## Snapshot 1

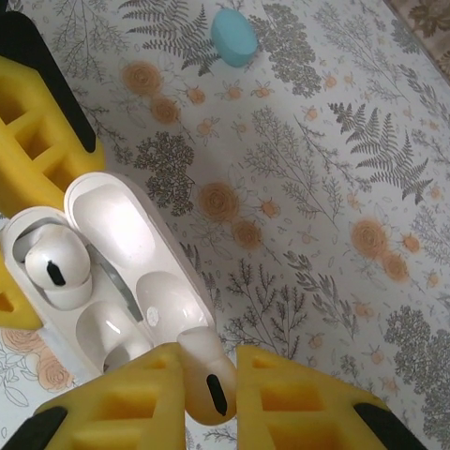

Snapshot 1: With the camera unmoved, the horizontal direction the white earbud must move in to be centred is right.
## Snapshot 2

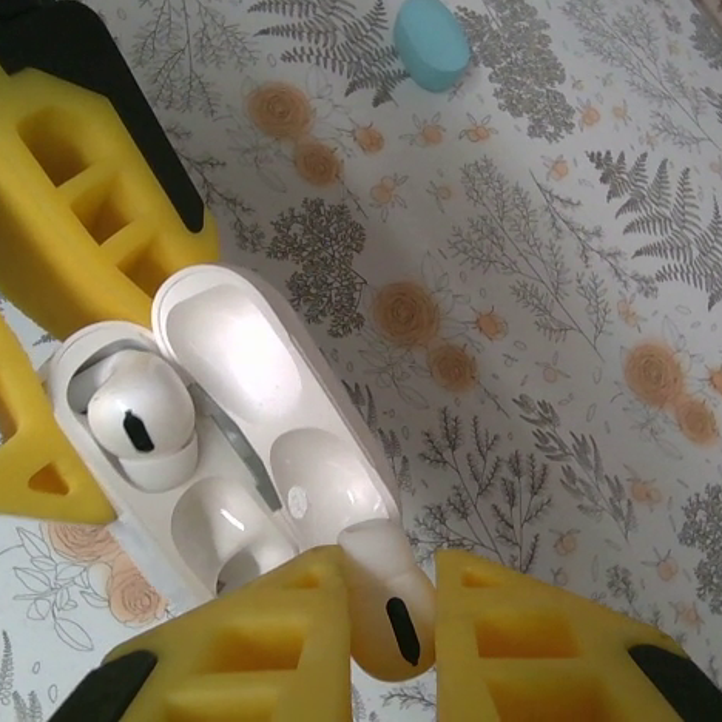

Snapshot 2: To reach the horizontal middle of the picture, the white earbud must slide right.
